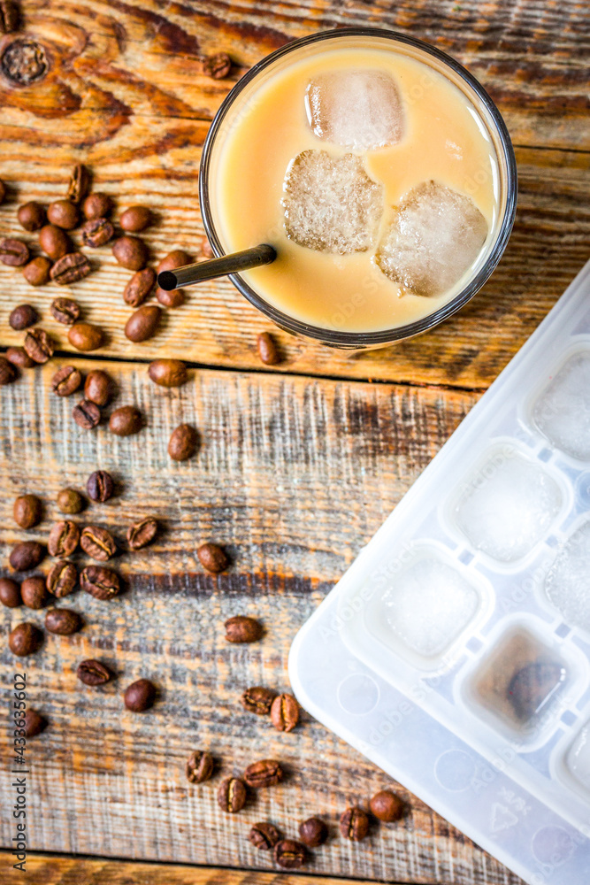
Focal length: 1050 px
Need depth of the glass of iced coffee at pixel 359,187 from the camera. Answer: ~26.7 cm.
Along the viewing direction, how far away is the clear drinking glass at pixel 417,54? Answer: ~27.2 cm.
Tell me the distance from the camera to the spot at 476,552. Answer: ~29.9 cm.
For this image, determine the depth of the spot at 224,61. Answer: ~30.4 cm.
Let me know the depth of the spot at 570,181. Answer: ~30.6 cm.
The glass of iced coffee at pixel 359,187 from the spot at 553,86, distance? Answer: ~8.0 cm.
